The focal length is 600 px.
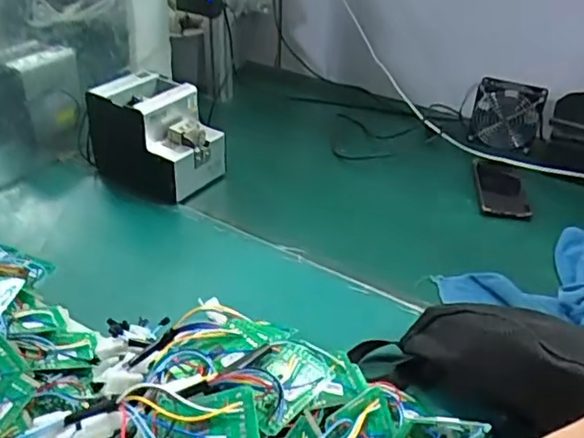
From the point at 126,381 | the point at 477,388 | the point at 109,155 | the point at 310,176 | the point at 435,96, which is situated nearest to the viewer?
the point at 126,381

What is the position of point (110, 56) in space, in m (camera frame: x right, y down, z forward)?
(-0.343, -0.307, 1.122)

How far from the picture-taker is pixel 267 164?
1116 millimetres

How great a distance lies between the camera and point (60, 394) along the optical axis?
0.612 meters

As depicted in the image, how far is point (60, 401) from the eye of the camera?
0.608 metres

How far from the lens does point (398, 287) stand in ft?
2.740

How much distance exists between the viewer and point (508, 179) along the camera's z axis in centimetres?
112.5

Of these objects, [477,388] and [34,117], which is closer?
[477,388]

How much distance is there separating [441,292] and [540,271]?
26.3 cm

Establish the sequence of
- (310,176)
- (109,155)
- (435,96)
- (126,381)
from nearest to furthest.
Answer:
(126,381) → (109,155) → (310,176) → (435,96)

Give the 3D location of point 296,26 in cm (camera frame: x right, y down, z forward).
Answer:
(1.1, -48.6, 150.1)

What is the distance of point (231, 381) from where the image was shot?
1.411 ft

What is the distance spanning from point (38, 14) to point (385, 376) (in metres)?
0.782

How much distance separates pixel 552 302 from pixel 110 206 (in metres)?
0.683

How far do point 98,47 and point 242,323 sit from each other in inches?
30.18

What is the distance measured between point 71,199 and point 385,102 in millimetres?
730

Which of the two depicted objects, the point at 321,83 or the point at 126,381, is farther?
the point at 321,83

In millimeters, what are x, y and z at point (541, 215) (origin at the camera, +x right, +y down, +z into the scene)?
(403, -5, 963)

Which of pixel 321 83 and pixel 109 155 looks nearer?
pixel 109 155

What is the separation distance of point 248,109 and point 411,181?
1.244 ft

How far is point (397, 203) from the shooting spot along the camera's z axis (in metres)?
1.036

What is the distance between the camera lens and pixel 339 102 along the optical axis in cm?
134.5

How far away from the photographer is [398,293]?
0.803 metres
